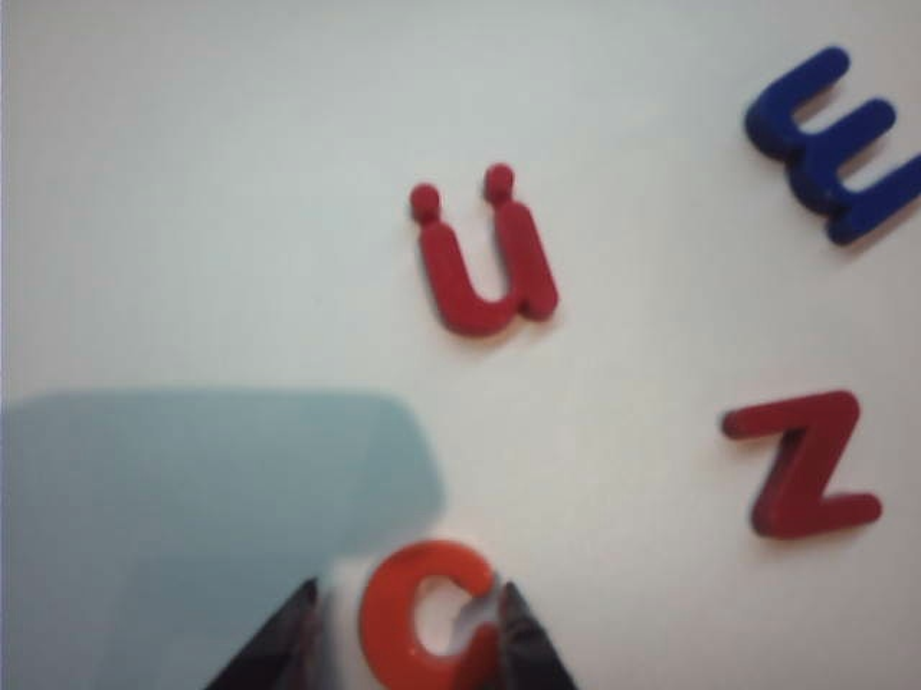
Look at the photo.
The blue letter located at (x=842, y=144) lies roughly 11.2cm from the fingertips.
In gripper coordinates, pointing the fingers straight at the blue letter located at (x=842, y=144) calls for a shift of 7.8cm to the right and 5.3cm up.
